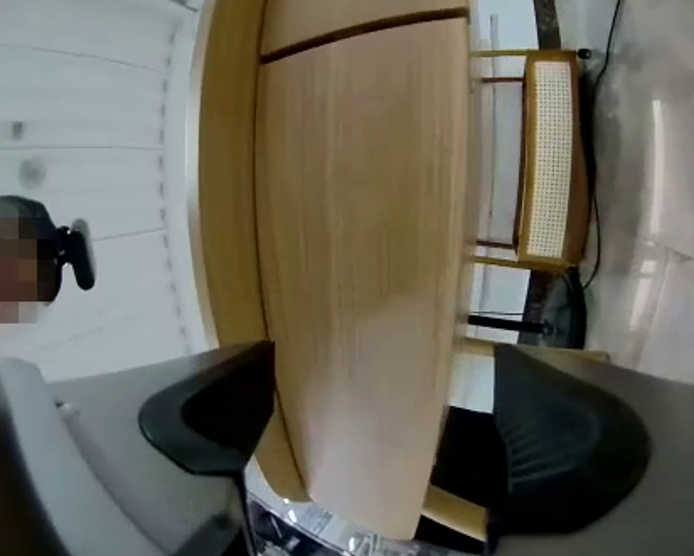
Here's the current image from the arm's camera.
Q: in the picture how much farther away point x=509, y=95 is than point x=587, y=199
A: 17.3 cm
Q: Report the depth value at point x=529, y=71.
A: 46.0 cm
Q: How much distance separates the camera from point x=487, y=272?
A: 97.5 cm
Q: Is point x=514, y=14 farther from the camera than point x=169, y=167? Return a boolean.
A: False
